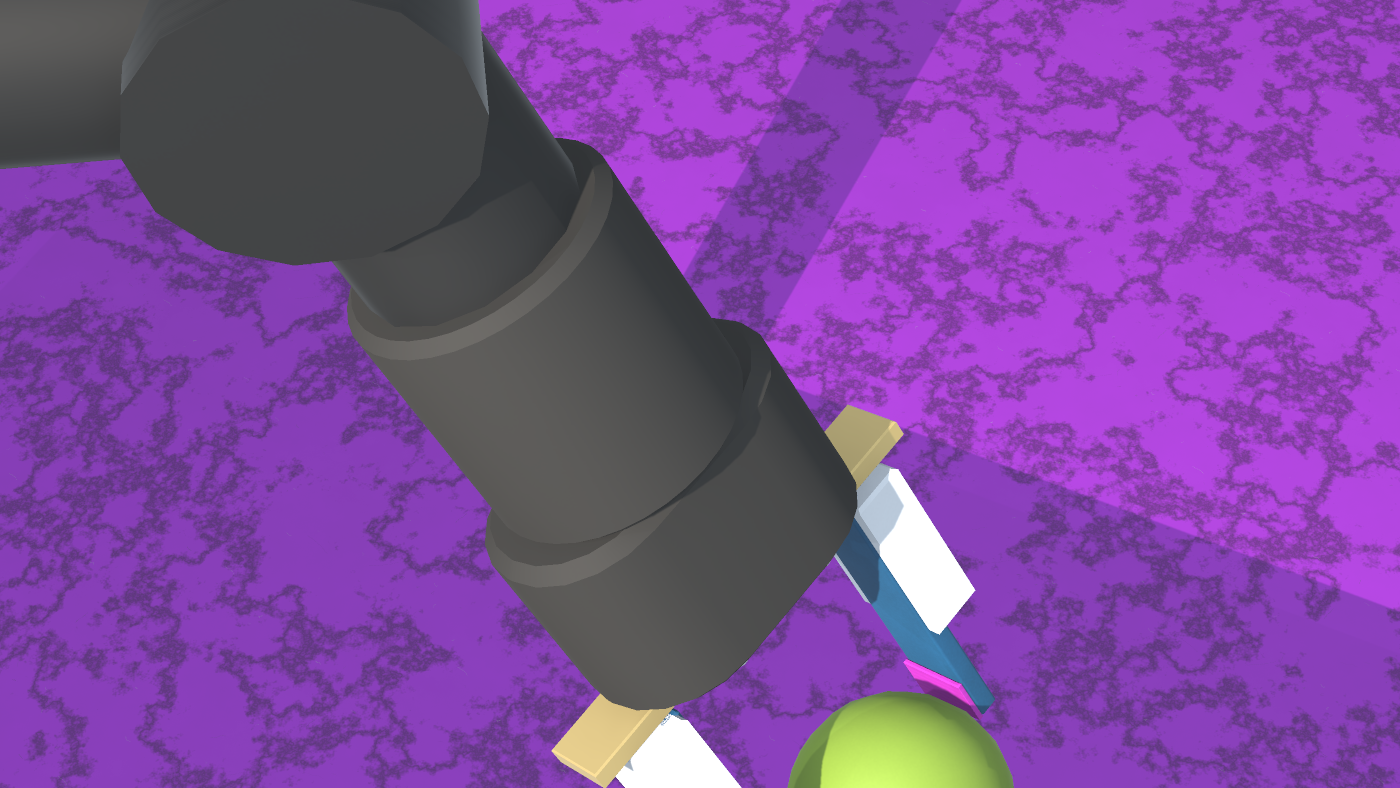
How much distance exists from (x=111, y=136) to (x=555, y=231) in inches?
3.93

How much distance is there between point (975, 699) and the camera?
69.6cm

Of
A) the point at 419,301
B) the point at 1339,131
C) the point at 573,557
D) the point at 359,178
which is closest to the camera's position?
the point at 359,178

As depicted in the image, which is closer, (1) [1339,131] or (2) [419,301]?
(2) [419,301]

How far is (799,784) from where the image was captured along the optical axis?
68.3 centimetres

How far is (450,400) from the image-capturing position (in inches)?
21.64

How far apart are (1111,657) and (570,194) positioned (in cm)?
136.5

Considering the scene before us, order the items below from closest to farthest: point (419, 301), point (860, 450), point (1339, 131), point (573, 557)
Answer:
point (419, 301), point (573, 557), point (860, 450), point (1339, 131)

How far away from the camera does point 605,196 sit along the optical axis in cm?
54.8

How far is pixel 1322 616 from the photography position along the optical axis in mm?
1864

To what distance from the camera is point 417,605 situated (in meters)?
1.90

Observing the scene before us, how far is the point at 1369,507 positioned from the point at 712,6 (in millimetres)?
817

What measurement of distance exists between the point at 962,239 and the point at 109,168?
0.78 metres

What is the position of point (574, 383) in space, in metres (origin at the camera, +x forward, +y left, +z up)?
(0.547, 0.028, 0.002)

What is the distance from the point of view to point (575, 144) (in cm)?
56.7

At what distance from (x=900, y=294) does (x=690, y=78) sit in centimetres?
33.7

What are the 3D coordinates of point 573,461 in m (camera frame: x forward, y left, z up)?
(0.559, 0.029, -0.016)

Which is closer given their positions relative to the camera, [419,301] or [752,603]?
[419,301]

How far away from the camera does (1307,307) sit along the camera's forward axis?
207.3 cm

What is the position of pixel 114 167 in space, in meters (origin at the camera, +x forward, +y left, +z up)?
(2.232, 0.538, 0.208)

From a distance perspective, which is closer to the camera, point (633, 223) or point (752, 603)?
point (633, 223)

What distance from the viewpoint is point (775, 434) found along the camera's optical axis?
1.961 feet

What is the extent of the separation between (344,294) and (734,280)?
0.34m
